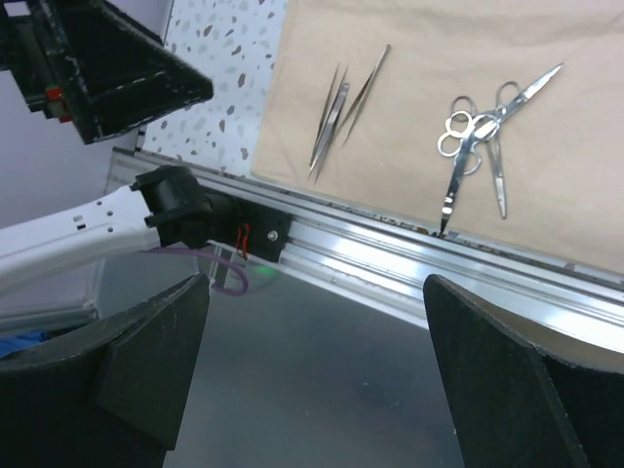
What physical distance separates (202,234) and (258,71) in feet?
0.833

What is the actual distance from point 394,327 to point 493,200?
177 mm

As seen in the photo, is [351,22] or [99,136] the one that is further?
[351,22]

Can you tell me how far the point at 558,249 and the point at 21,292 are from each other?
2.488 feet

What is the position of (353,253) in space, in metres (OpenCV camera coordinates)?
(0.041, 0.017, 0.471)

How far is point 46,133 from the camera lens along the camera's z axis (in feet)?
1.910

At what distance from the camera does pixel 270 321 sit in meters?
0.524

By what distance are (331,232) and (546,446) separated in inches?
16.43

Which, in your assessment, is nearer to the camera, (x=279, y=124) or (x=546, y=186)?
(x=546, y=186)

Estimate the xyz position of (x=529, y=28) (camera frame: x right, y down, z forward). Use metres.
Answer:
(0.212, -0.214, 0.383)

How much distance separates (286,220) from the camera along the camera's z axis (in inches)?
20.08

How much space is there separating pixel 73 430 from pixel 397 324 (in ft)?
1.317

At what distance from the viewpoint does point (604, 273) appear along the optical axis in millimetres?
353

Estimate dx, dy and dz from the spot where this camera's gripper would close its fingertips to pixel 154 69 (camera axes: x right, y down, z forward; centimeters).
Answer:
(-9.3, -11.6, 6.8)

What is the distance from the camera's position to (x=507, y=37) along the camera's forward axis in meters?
0.393

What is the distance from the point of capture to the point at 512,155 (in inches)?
15.35

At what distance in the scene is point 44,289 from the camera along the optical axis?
641 mm

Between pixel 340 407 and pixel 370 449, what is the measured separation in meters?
0.059

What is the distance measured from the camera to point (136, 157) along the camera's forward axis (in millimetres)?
661

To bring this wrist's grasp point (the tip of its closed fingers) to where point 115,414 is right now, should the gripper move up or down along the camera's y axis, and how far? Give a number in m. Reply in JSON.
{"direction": "down", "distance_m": 0.020}

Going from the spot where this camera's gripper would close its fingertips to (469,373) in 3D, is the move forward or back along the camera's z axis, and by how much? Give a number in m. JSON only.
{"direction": "back", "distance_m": 0.042}

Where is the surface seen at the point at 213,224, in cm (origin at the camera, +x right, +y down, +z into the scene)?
(-13.1, -1.9, 47.2)

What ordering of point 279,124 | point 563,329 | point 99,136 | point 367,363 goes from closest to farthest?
point 99,136, point 563,329, point 367,363, point 279,124

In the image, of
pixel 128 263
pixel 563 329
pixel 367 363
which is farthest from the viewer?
pixel 128 263

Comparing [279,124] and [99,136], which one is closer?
[99,136]

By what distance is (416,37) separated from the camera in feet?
1.433

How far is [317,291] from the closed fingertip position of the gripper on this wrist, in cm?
34.6
